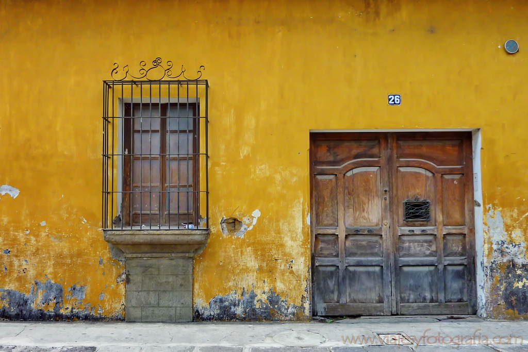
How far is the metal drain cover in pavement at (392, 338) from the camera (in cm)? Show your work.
Endpoints: (380, 340), (413, 340)
Real size: about 32.1 cm
Size in the image = 413 - 380 = 33 px
Focal length: about 400 px
Depth = focal length * real size / size in the image = 400 * 32.1 / 33 = 389.1 cm
